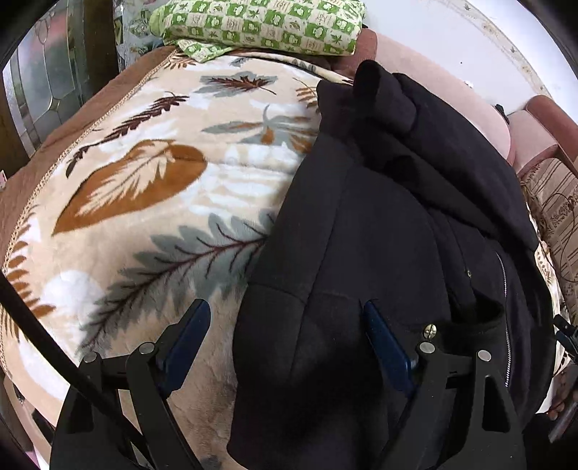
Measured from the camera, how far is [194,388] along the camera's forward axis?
4.12 inches

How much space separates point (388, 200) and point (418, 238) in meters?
0.041

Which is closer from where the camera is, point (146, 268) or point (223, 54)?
point (146, 268)

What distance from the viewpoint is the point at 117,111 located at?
24.0 centimetres

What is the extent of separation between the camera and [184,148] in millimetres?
193

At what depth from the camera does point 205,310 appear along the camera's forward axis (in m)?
0.105

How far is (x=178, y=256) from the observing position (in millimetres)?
141

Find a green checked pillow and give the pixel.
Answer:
(260, 25)

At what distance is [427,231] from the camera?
0.155 m

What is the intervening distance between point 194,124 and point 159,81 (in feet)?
0.748

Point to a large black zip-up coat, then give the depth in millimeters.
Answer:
(390, 224), 156 millimeters

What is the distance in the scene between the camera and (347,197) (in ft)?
0.543

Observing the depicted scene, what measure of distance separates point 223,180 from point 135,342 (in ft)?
0.493

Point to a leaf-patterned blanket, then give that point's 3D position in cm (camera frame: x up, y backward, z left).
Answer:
[151,202], at (3.2, -15.8, 11.3)

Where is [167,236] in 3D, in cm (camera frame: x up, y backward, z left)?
(0.3, -14.6, 8.8)

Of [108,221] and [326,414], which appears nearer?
[326,414]

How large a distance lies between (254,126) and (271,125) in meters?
0.023

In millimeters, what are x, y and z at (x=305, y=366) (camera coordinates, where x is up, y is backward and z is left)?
(-61, -95, -9)

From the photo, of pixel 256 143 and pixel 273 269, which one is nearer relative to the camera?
pixel 273 269

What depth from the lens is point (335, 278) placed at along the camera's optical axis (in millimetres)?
124
